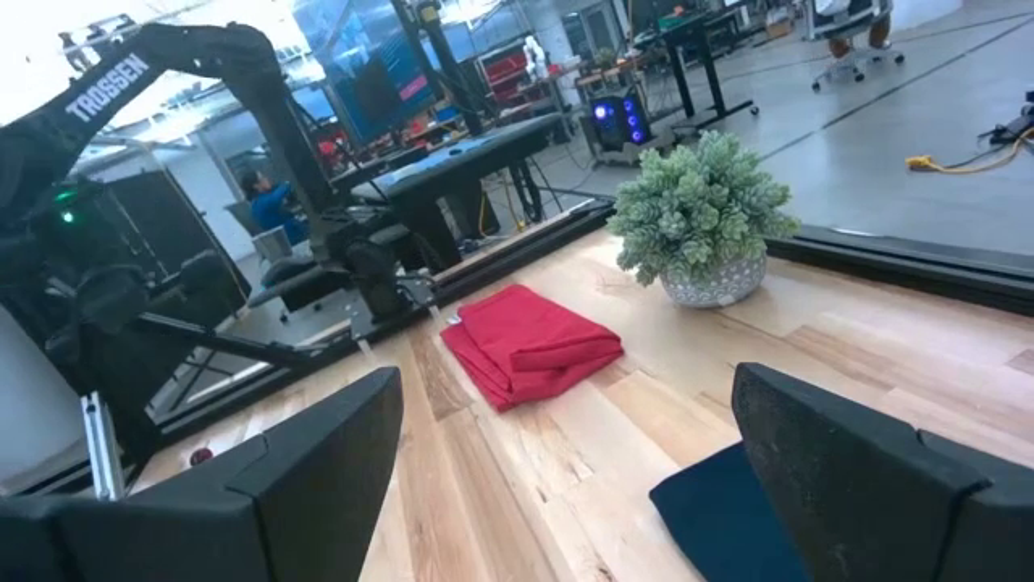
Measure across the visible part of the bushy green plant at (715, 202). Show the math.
Real size ≈ 12.9 cm
Endpoints: (617, 234), (775, 183)
Size in the image = √((775 - 617)² + (234 - 183)²) = 166 px
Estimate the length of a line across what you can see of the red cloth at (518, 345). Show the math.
Real size ≈ 12.3 cm
Endpoints: (470, 375), (572, 313)
Size in the image = √((572 - 470)² + (375 - 313)²) = 119 px
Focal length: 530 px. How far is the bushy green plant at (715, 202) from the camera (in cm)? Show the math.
Depth = focal length · real size / size in the image = 530 · 12.9 / 166 = 41.2 cm
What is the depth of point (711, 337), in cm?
43.6
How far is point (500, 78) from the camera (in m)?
4.260
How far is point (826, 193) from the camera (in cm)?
259.2
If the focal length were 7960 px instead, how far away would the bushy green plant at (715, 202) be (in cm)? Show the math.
Depth = focal length · real size / size in the image = 7960 · 12.9 / 166 = 618.6 cm
